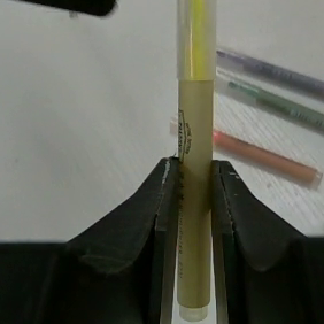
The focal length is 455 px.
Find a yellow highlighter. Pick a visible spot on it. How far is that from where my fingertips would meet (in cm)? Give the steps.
Where the fingertips would meet: pixel (193, 169), depth ≈ 14.9 cm
Yellow highlighter: pixel (195, 108), depth ≈ 13.9 cm
Forward = object depth − fingertip depth = 13.9 − 14.9 = -1.0 cm
Right of the fingertips ≈ 0.1 cm
Down from the fingertips ≈ -2.0 cm
Straight-line distance = √(forward² + right² + down²) = √((-1.0)² + 0.1² + (-2.0)²) = 2.2 cm
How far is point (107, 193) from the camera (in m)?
0.330
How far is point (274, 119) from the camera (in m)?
0.348
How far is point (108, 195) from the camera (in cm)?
33.0
